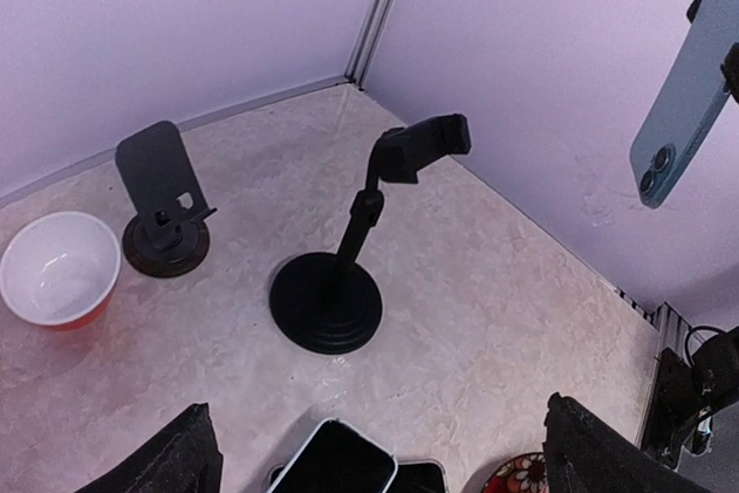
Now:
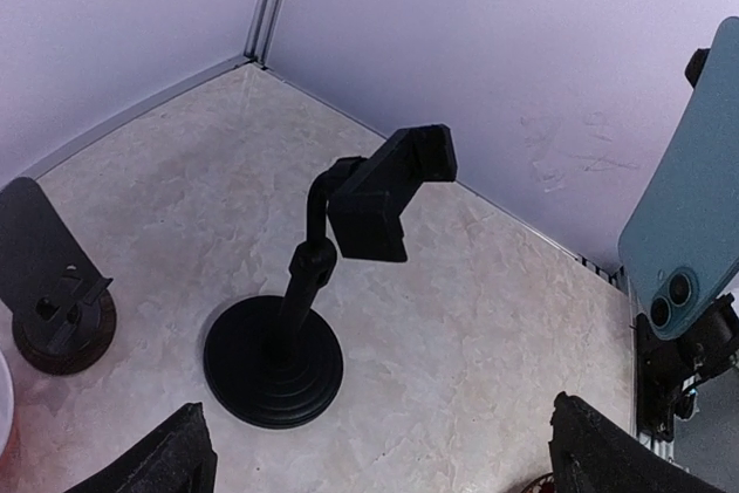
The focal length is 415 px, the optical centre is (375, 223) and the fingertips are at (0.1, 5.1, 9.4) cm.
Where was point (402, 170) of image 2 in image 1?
[430, 140]
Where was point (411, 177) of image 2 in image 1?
[437, 146]
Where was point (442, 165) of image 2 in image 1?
[459, 141]
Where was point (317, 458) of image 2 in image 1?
[342, 383]
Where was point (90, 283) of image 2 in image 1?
[198, 210]
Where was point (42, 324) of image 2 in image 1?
[156, 228]
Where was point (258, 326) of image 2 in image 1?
[319, 272]
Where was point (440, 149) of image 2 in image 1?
[458, 129]
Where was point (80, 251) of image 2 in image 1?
[197, 184]
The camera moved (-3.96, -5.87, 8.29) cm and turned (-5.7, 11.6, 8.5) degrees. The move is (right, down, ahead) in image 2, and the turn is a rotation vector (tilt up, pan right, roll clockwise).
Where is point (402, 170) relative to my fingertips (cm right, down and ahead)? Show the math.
Match in image 1: (430, 140)
Lens distortion: small
Without the rotation = (430, 140) rotated by (5.7, -11.6, -8.5) degrees = (330, 95)
Parallax in y = 95 - 170 = -75 px
Pixels from centre = 95 - 223 = -128 px
Depth = (focal length * move down - pixels from centre * move ahead) / parallax = (415 * (-5.87) - (-128) * 8.29) / (-75) = (-2436.05 - (-1061.12)) / (-75) = -1374.93 / (-75) = 18.3 cm
Right of the camera = (x - centre x) * depth / focal length = (402 - 375) * 18.3 / 415 = 1.2 cm
Down from the camera = (y - centre y) * depth / focal length = (170 - 223) * 18.3 / 415 = -2.3 cm
Offset = (right, down, depth) - fingertips = (1.2, -2.3, 18.3) - (0.1, 5.1, 9.4) = (1.1, -7.4, 8.9) cm
Between the fingers? no
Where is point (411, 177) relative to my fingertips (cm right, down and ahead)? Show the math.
Match in image 1: (437, 146)
Lens distortion: small
Without the rotation = (437, 146) rotated by (5.7, -11.6, -8.5) degrees = (338, 101)
Parallax in y = 101 - 177 = -76 px
Pixels from centre = 101 - 223 = -122 px
Depth = (focal length * move down - pixels from centre * move ahead) / parallax = (415 * (-5.87) - (-122) * 8.29) / (-76) = (-2436.05 - (-1011.38)) / (-76) = -1424.67 / (-76) = 18.7 cm
Right of the camera = (x - centre x) * depth / focal length = (411 - 375) * 18.7 / 415 = 1.6 cm
Down from the camera = (y - centre y) * depth / focal length = (177 - 223) * 18.7 / 415 = -2.1 cm
Offset = (right, down, depth) - fingertips = (1.6, -2.1, 18.7) - (0.1, 5.1, 9.4) = (1.5, -7.2, 9.3) cm
Between the fingers? no
